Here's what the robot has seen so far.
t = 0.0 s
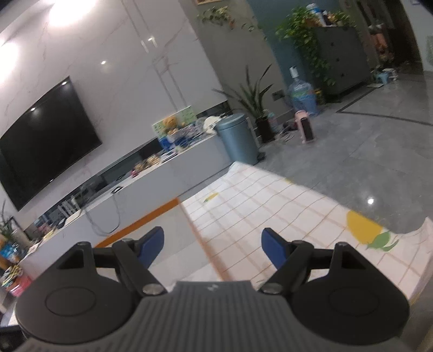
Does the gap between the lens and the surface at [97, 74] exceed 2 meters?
nope
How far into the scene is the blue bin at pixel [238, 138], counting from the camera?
around 1.44 meters
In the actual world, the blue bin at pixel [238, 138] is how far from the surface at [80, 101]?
around 1.31 meters
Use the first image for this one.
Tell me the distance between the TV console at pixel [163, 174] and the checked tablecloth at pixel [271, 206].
around 1.24 meters
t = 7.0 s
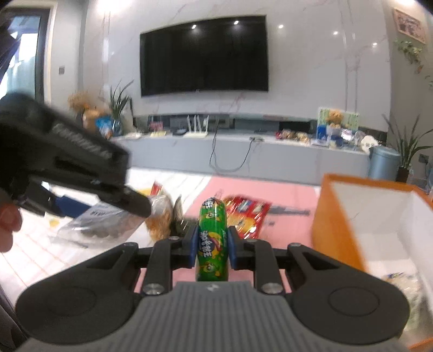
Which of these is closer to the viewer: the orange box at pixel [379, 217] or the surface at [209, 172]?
the orange box at pixel [379, 217]
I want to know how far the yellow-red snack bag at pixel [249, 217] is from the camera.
around 0.30 meters
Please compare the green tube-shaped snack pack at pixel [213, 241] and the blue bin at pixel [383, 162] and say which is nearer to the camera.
the green tube-shaped snack pack
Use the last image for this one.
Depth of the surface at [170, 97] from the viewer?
around 1.80 meters
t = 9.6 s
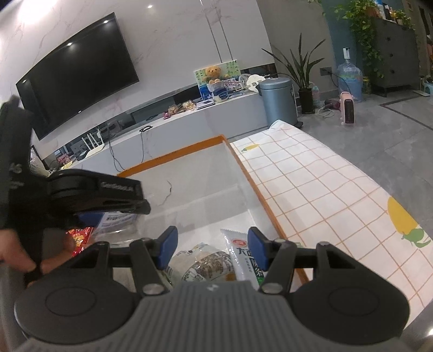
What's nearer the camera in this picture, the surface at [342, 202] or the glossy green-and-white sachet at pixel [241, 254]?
the glossy green-and-white sachet at pixel [241, 254]
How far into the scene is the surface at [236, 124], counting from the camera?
around 1.54 meters
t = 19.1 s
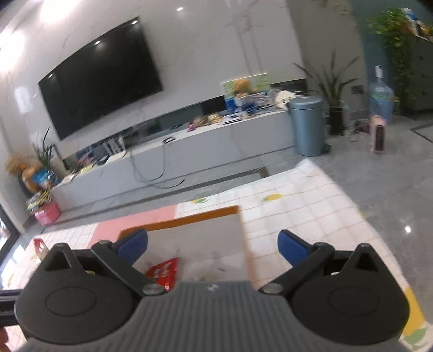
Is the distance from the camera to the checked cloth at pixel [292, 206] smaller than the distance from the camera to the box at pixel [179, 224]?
nope
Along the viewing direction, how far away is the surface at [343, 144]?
around 1.31 meters
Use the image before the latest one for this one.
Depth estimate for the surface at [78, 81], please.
around 1.25 meters
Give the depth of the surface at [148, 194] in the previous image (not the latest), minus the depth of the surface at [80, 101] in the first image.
-0.91 meters
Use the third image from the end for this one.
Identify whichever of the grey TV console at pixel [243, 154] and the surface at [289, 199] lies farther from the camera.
the grey TV console at pixel [243, 154]
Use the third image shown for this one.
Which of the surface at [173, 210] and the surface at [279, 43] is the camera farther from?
the surface at [279, 43]
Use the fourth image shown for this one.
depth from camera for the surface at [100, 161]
around 1.66 meters
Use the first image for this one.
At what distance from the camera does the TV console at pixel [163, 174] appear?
around 1.54 meters
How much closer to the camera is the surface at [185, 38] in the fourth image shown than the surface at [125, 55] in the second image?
0.44 meters
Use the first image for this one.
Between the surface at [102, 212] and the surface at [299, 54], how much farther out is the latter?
around 0.43 meters
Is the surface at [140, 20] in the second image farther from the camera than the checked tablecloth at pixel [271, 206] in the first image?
yep
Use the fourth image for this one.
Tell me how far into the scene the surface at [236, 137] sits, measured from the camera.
around 1.45 meters
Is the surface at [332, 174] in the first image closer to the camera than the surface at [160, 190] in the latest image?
yep
